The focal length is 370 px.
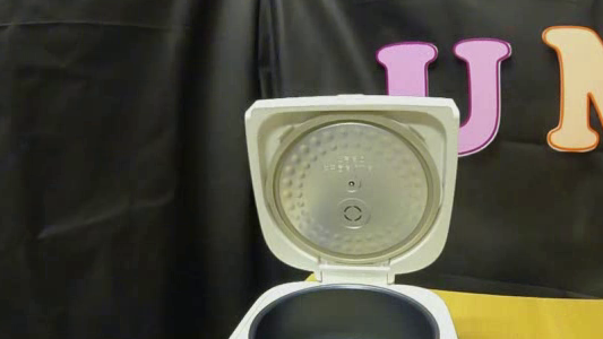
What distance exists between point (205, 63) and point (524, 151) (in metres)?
0.681

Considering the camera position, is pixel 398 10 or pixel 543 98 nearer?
pixel 543 98

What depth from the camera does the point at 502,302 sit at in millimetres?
539

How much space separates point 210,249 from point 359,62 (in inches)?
22.21

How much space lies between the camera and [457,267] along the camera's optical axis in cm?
70.8

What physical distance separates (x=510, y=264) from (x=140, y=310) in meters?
0.756

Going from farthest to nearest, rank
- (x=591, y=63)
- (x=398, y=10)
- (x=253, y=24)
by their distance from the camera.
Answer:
(x=253, y=24) > (x=398, y=10) > (x=591, y=63)

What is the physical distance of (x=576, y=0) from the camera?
486 mm

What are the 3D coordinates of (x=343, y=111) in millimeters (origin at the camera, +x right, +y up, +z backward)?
(41, 67, -356)

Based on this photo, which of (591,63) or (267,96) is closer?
(591,63)

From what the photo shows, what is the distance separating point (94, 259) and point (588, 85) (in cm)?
94.7

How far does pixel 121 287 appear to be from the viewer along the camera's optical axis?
1.819 feet

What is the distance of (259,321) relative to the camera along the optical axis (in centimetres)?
33.6

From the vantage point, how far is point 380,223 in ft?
1.299

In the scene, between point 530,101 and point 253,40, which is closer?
point 530,101

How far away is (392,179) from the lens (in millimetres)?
373

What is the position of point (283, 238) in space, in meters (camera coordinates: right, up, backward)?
(-0.023, -0.094, -0.425)

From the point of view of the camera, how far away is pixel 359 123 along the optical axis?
35.7 centimetres

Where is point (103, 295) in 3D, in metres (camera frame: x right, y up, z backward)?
(-0.350, -0.229, -0.519)

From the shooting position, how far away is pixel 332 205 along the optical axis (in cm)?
40.3

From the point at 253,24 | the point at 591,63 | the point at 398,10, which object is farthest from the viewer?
the point at 253,24

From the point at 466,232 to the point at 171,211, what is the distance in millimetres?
601

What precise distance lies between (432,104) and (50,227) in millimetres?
554
